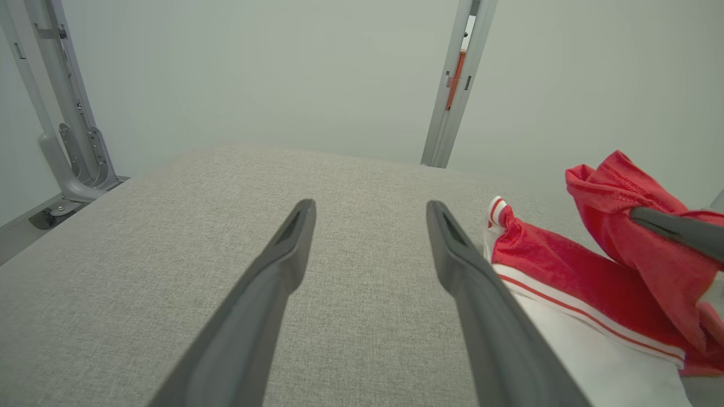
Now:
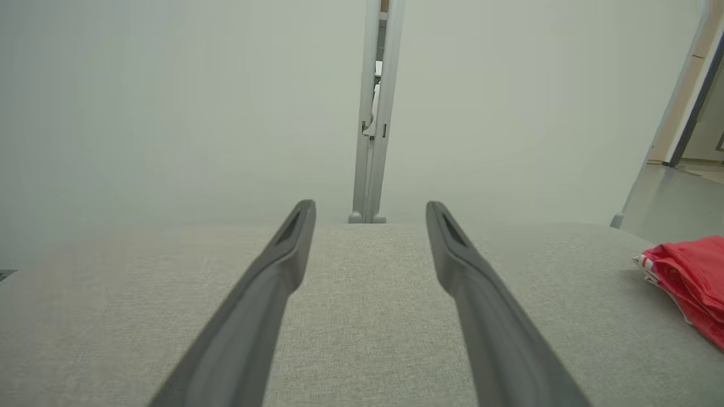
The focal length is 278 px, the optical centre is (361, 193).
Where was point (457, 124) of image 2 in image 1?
[545, 86]
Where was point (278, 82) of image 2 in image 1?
[368, 26]
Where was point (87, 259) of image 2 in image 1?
[213, 162]
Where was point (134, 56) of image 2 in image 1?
out of view
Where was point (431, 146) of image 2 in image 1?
[512, 107]
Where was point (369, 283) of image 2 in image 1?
[455, 211]
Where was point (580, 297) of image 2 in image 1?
hidden
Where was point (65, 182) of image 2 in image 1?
[172, 108]
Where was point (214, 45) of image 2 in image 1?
out of view
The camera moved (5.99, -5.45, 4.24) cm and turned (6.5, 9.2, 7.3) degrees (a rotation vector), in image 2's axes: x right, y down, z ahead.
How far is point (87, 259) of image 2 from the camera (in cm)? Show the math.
Match in image 1: (213, 162)
Lens distortion: too large to triangulate
Depth by eye ≈ 34.7 cm
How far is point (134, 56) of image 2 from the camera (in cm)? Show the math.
Match in image 1: out of view, so can't triangulate
Depth by eye ≈ 58.6 cm
